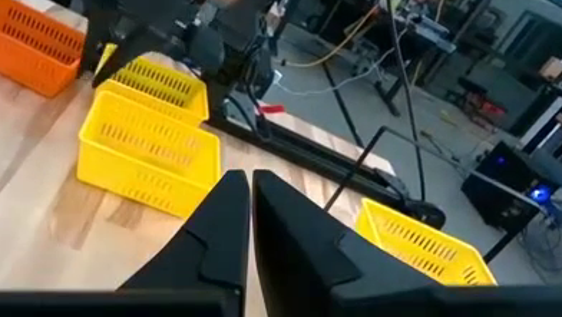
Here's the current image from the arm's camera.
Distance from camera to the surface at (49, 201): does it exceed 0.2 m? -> yes
